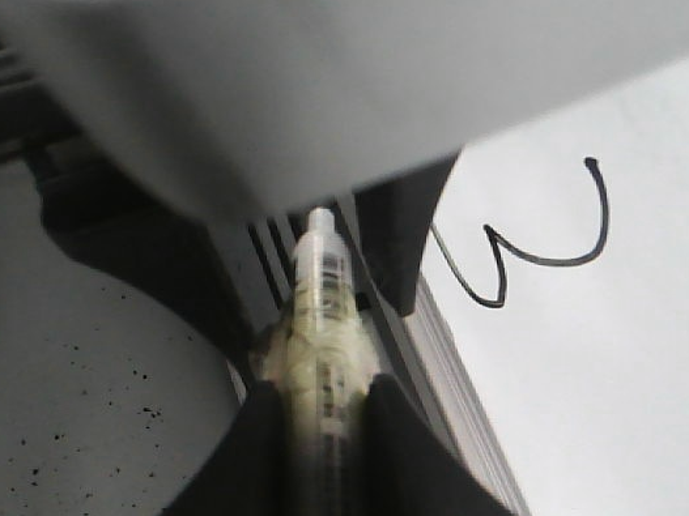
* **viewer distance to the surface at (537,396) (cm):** 29
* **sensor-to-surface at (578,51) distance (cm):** 4
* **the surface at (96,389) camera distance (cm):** 103
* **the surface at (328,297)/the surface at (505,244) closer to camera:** surface at (328,297)
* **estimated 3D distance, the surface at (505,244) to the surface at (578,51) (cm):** 26
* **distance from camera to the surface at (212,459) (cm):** 9
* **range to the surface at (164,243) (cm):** 12
